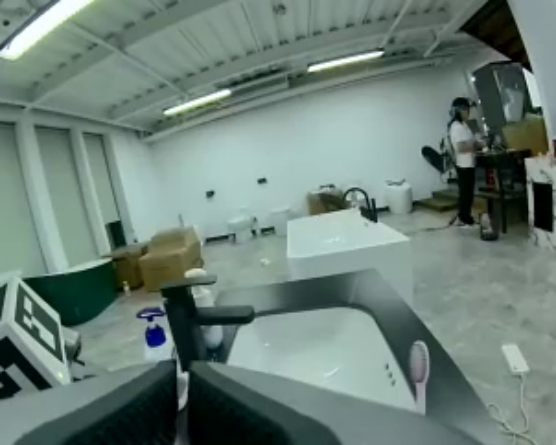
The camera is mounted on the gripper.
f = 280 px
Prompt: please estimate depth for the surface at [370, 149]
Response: 519.1 cm.

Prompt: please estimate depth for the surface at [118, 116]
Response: 405.9 cm.

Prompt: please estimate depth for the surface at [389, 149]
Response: 515.4 cm.

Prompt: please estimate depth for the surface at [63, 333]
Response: 17.4 cm.

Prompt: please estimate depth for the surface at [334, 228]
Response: 244.4 cm.

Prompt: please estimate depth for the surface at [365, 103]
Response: 507.0 cm.

